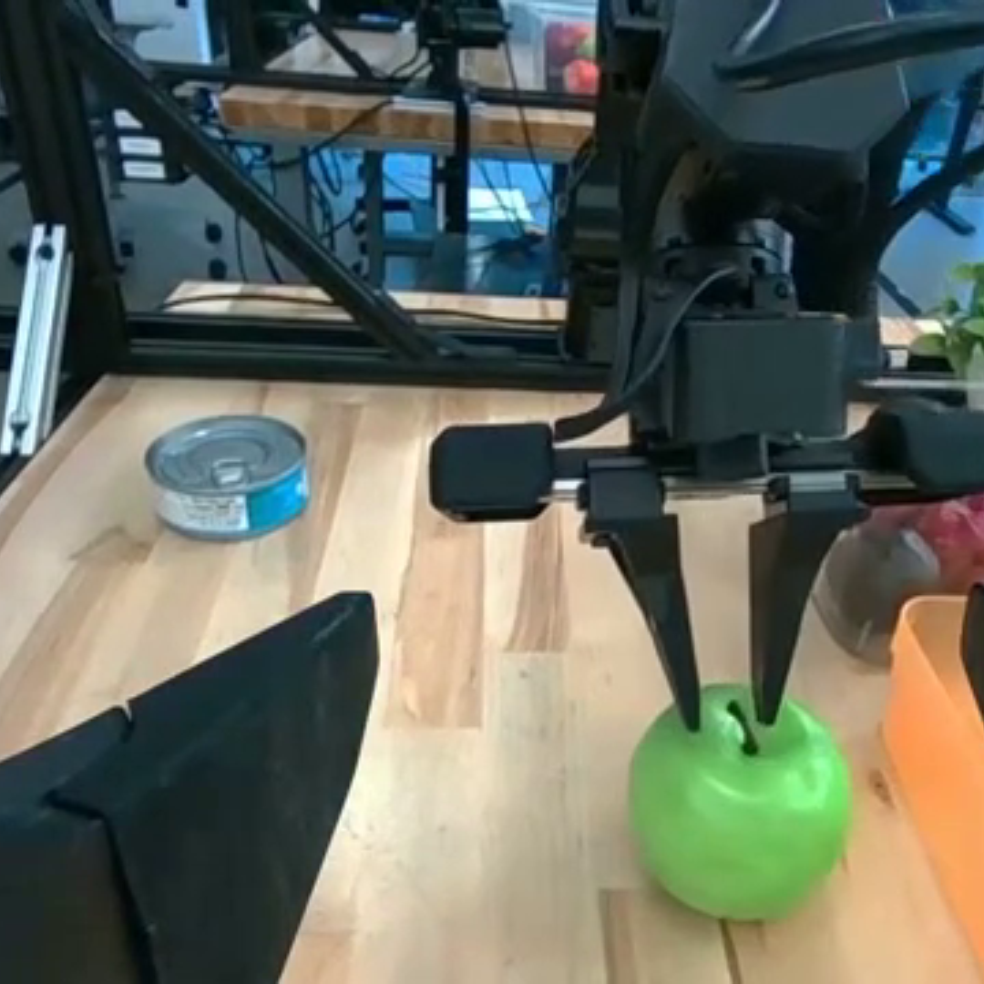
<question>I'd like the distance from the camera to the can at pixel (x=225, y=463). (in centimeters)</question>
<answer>Its depth is about 49.2 cm.</answer>
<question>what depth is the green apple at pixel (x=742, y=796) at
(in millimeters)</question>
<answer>Close to 291 mm.</answer>
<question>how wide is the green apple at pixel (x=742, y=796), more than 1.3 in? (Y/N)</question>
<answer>Y</answer>
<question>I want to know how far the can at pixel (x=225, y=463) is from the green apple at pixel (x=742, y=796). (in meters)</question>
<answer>Close to 0.346 m.</answer>
